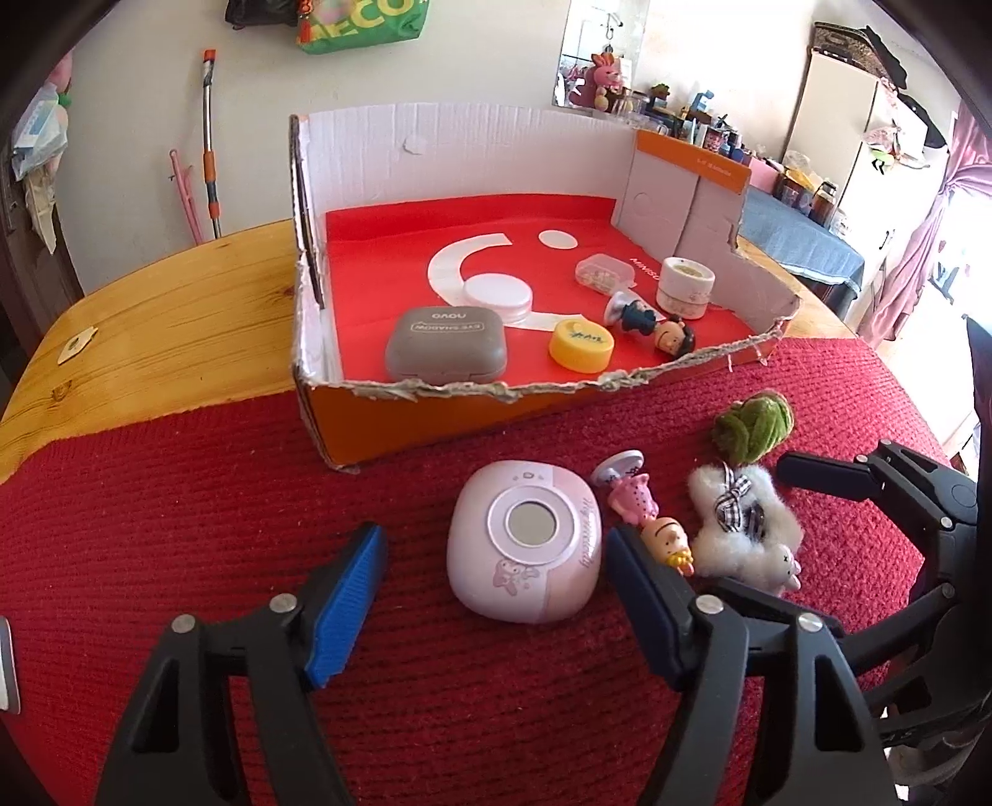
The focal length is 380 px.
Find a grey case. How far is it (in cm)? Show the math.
Pixel: (443, 346)
Edges: (385, 346), (506, 346)
Size in pixels = 506 - 385 = 121 px
Physical size ~ 4.8 cm
Distance = focal length * physical size / size in pixels = 380 * 4.8 / 121 = 15.1 cm
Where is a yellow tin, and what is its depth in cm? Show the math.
Pixel: (581, 343)
Edges: (552, 335), (611, 356)
Size in pixels = sqrt((611 - 552)**2 + (356 - 335)**2) = 63 px
Physical size ~ 3.0 cm
Distance = focal length * physical size / size in pixels = 380 * 3.0 / 63 = 18.1 cm
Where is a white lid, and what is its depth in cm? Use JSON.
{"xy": [497, 297], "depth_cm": 19.4}
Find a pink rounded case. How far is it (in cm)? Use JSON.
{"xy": [524, 549], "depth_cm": 10.1}
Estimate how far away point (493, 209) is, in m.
0.276
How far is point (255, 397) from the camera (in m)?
0.154
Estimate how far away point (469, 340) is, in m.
0.147
